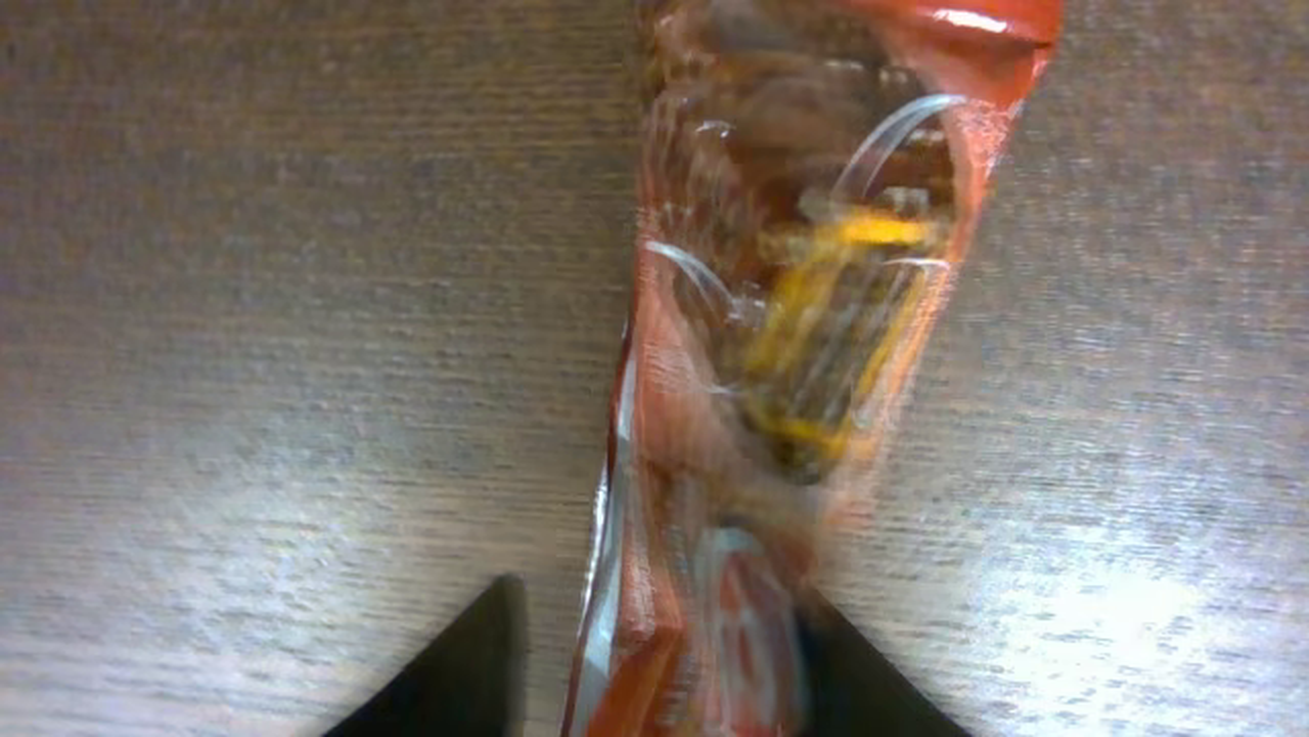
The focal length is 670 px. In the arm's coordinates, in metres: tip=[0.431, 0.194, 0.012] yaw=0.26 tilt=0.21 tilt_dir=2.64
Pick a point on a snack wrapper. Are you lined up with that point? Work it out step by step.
Snack wrapper: pixel (833, 105)
Going straight down, the gripper lands at: (647, 609)
Error right in the picture ≈ 0.020 m
Error up in the picture ≈ 0.067 m
Picture right, in the arm's axes = (cos(yaw), sin(yaw)) = (cos(0.26), sin(0.26)) = (0.966, 0.257)
Picture up, in the arm's axes = (-sin(yaw), cos(yaw)) = (-0.257, 0.966)
Move = error right × picture right + error up × picture up = 0.020 × (0.966, 0.257) + 0.067 × (-0.257, 0.966) = (0.002, 0.070) m
Goal = tip + move = (0.431, 0.194) + (0.002, 0.070) = (0.433, 0.264) m
Length of the move = √(0.002² + 0.070²) = 0.070 m
Lined up (within 0.02 m)? 0.070 ≥ 0.02, so no
